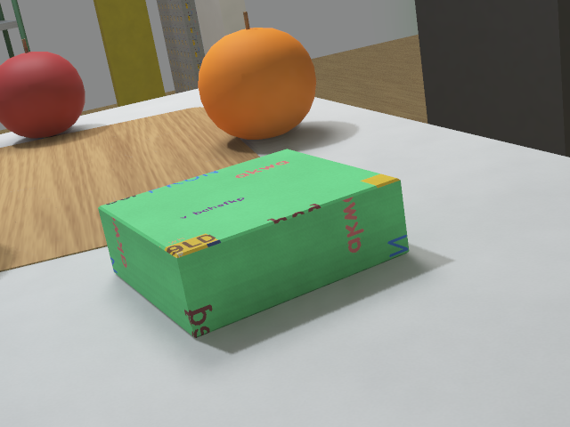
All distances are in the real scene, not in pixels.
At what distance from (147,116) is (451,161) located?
31.2 centimetres

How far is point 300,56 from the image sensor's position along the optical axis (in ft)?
1.52

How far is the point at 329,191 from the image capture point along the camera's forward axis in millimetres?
276

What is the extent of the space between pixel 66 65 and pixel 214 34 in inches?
62.75

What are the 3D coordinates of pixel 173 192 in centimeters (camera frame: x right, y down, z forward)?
(-4.3, -0.8, 30.6)

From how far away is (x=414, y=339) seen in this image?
228 mm

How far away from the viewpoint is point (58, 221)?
392 mm

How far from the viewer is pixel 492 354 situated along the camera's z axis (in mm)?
213

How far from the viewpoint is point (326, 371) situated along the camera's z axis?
219 millimetres

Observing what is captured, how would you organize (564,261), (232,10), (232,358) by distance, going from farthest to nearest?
(232,10) → (564,261) → (232,358)

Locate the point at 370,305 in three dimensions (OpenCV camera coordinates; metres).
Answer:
(0.027, 0.029, 0.252)

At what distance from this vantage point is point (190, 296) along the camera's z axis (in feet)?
0.81

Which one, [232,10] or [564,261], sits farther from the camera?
[232,10]

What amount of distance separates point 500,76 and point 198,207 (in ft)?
7.67

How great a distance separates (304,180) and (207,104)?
18.8 cm

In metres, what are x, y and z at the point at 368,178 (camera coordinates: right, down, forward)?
(0.029, -0.012, 0.283)

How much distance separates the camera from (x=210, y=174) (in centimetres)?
32.2

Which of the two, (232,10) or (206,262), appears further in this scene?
(232,10)

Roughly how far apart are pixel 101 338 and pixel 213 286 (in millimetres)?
44

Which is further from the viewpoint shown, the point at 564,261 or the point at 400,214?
the point at 400,214

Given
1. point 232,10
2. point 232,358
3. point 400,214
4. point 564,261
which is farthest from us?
point 232,10

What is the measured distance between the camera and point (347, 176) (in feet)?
0.95

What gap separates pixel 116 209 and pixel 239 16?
6.040ft
